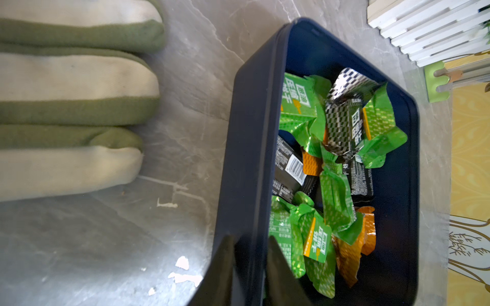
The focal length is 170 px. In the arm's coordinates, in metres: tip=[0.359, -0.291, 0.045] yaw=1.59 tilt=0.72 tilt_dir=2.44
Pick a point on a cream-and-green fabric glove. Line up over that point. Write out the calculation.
Cream-and-green fabric glove: pixel (55, 161)
Where the gripper would land: (246, 245)
Gap right in the picture ≈ -0.087 m
Gap up in the picture ≈ 0.045 m
Picture right, in the arm's axes = (cos(yaw), sin(yaw)) = (cos(1.59), sin(1.59)) = (-0.019, 1.000)
Picture up, in the arm's axes = (-sin(yaw), cos(yaw)) = (-1.000, -0.019)
Move = gap right × picture right + gap up × picture up = -0.087 × (-0.019, 1.000) + 0.045 × (-1.000, -0.019) = (-0.043, -0.088) m
New position = tip + move = (0.359, -0.291) + (-0.043, -0.088) = (0.316, -0.379) m
Distance to move = √((-0.043)² + (-0.088)²) = 0.098 m
Lined up already (within 0.02 m)? 0.098 ≥ 0.02, so no
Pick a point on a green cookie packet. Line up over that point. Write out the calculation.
Green cookie packet: pixel (302, 120)
Where the gripper would land: (246, 245)
Gap right in the picture ≈ 0.056 m
Gap up in the picture ≈ 0.073 m
Picture right, in the arm's axes = (cos(yaw), sin(yaw)) = (cos(1.59), sin(1.59)) = (-0.019, 1.000)
Picture up, in the arm's axes = (-sin(yaw), cos(yaw)) = (-1.000, -0.019)
Move = gap right × picture right + gap up × picture up = 0.056 × (-0.019, 1.000) + 0.073 × (-1.000, -0.019) = (-0.074, 0.055) m
New position = tip + move = (0.359, -0.291) + (-0.074, 0.055) = (0.285, -0.236) m
Distance to move = √((-0.074)² + 0.055²) = 0.092 m
Lined up already (within 0.02 m)? 0.092 ≥ 0.02, so no
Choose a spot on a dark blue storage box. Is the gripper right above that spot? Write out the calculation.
Dark blue storage box: pixel (303, 51)
Where the gripper would land: (246, 245)
Gap right in the picture ≈ 0.048 m
Gap up in the picture ≈ 0.118 m
Picture right, in the arm's axes = (cos(yaw), sin(yaw)) = (cos(1.59), sin(1.59)) = (-0.019, 1.000)
Picture up, in the arm's axes = (-sin(yaw), cos(yaw)) = (-1.000, -0.019)
Move = gap right × picture right + gap up × picture up = 0.048 × (-0.019, 1.000) + 0.118 × (-1.000, -0.019) = (-0.119, 0.046) m
New position = tip + move = (0.359, -0.291) + (-0.119, 0.046) = (0.240, -0.245) m
Distance to move = √((-0.119)² + 0.046²) = 0.128 m
Lined up (within 0.02 m)? 0.128 ≥ 0.02, so no
